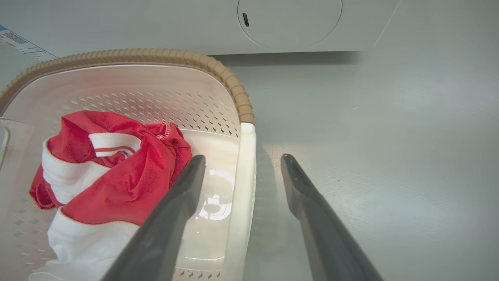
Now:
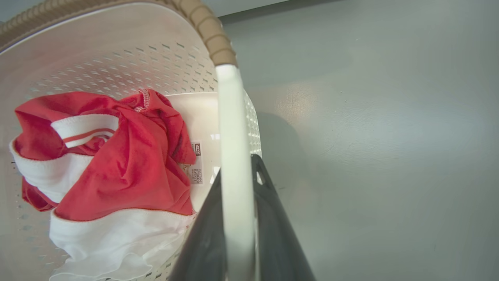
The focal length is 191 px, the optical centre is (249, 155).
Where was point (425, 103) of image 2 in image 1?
[446, 209]
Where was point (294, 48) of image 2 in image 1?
[260, 104]
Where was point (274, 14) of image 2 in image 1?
[241, 61]
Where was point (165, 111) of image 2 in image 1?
moved
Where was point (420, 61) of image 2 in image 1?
[432, 146]
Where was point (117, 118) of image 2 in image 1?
moved
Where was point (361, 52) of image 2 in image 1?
[351, 122]
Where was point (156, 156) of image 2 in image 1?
moved
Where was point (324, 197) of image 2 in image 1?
out of view
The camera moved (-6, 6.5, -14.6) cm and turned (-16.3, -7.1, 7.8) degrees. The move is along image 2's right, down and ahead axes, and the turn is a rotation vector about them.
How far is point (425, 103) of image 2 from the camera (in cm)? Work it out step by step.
Same point in image 1: (446, 209)
Lens distortion: too large to triangulate
Depth: about 33.5 cm
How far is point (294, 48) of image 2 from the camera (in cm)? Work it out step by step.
Same point in image 1: (260, 104)
Lens distortion: small
Corrected for the turn = (260, 104) rotated by (16.3, 7.1, -7.8) degrees = (275, 35)
Shift in x = 275 - 294 = -19 px
Pixels from centre = 275 - 249 = 26 px
Depth = (focal length * move right - pixels from centre * move ahead) / shift = (191 * (-6) - 26 * (-14.6)) / (-19) = (-1146 - (-379.6)) / (-19) = -766.4 / (-19) = 40.3 cm
